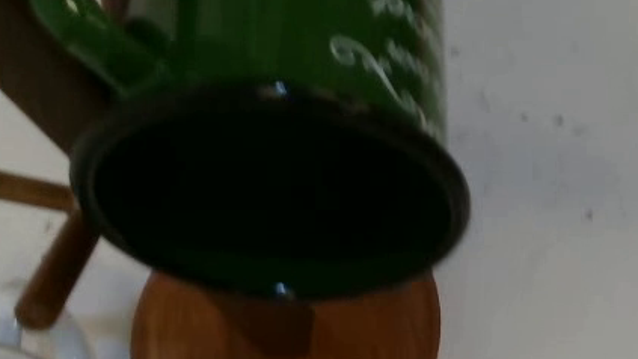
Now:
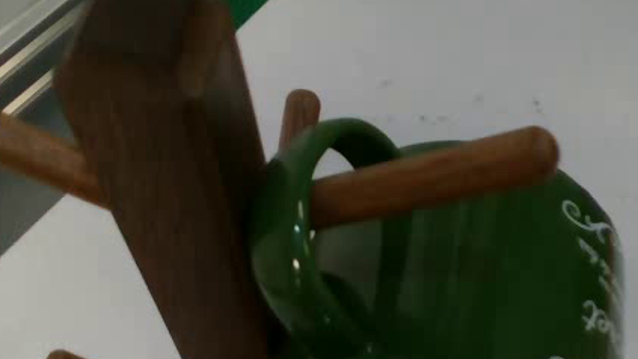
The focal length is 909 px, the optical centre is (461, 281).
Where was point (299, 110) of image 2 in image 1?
out of view
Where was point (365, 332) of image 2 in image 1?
[157, 47]
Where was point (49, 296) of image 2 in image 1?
out of view
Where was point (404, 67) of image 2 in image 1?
out of view
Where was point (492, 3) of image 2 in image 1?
out of view
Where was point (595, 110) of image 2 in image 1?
out of view
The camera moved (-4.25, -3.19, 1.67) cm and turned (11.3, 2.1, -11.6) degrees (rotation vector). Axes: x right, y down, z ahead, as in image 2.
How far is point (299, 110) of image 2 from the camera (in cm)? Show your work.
Match in image 1: out of view, so can't triangulate
Depth by eye ≈ 23.4 cm
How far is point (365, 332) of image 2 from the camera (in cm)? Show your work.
Match in image 1: (157, 47)
Lens distortion: small
Without the rotation = (157, 47) rotated by (-11.3, -2.1, 11.6) degrees = (166, 171)
Parallax in x = 166 - 365 = -199 px
Pixels from centre = 166 - 461 = -295 px
Depth = (focal length * move right - pixels from centre * move ahead) / parallax = (909 * (-4.25) - (-295) * 1.67) / (-199) = (-3863.25 - (-492.65)) / (-199) = -3370.6 / (-199) = 16.9 cm
